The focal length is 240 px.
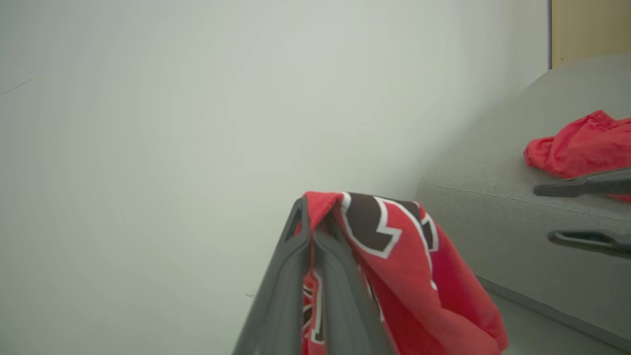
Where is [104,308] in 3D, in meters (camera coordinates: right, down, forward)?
(-0.521, 0.298, 0.561)

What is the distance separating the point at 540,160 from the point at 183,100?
77.4 cm

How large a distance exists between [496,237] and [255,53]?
0.728 meters

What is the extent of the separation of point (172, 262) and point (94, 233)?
0.609 ft

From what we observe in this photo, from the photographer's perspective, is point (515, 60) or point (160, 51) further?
point (515, 60)

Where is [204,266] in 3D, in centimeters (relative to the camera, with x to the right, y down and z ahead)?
(-31.1, 22.0, 66.6)

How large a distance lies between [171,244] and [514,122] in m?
1.016

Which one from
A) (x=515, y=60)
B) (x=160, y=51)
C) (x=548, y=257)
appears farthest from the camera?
(x=515, y=60)

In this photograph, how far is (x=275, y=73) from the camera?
655 millimetres

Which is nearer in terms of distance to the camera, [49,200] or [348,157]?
[49,200]

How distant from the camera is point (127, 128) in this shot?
0.522 meters

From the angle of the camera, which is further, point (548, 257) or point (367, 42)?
point (367, 42)

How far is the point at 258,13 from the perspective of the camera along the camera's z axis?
60.0 centimetres

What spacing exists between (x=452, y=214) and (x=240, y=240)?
0.580 meters

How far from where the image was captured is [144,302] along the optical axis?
0.604 meters

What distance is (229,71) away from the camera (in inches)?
23.55

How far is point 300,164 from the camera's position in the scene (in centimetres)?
75.2

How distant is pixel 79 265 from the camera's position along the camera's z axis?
0.523 meters

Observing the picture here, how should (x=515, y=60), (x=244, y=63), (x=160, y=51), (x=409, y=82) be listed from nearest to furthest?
(x=160, y=51)
(x=244, y=63)
(x=409, y=82)
(x=515, y=60)

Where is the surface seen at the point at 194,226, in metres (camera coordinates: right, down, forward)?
(-0.321, 0.102, 0.633)

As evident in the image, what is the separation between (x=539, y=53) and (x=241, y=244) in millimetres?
2045

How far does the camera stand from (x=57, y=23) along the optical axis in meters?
0.422

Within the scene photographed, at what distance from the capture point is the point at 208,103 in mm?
591
